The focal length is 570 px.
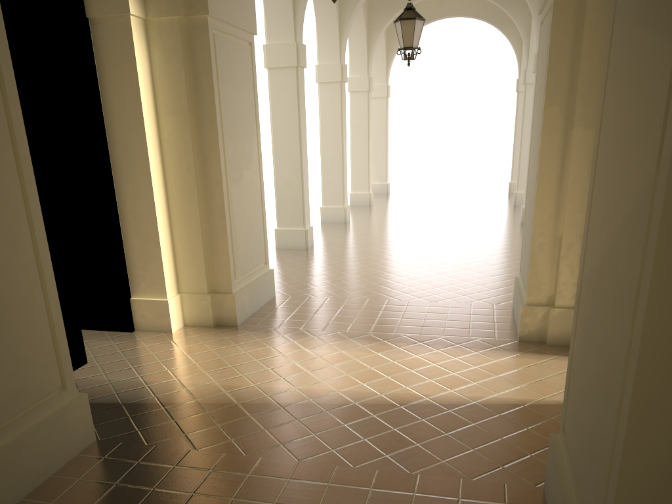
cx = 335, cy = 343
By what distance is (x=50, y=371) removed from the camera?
4246 mm

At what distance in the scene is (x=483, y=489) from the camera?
3940 millimetres

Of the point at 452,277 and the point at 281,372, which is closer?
the point at 281,372

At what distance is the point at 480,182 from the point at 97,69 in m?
23.2

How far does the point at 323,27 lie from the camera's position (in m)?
14.2

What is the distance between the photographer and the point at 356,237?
44.7 feet

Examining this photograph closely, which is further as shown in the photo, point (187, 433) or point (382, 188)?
point (382, 188)

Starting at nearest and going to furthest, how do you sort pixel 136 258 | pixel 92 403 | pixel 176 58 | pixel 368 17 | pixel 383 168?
pixel 92 403, pixel 176 58, pixel 136 258, pixel 368 17, pixel 383 168

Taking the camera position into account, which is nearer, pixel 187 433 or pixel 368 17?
pixel 187 433

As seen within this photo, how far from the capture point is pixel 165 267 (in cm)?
708

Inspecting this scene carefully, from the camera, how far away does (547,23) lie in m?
5.96

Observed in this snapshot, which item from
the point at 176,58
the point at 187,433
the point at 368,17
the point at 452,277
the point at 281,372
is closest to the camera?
the point at 187,433

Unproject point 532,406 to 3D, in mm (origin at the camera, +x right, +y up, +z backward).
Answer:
(1741, -557, -5092)

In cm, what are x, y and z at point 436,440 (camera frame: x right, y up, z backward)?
(80, -77, -457)

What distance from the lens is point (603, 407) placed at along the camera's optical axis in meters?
2.57

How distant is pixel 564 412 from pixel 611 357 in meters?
1.19

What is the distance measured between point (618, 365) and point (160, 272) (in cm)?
585

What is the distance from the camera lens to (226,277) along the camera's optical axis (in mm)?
7332

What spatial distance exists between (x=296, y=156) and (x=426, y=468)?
9.06m

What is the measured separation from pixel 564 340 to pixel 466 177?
2538 cm

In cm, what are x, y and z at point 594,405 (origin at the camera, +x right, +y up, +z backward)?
(124, -30, -276)

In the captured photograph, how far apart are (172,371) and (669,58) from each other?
5.19 metres

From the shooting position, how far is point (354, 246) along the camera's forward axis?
12.5 meters
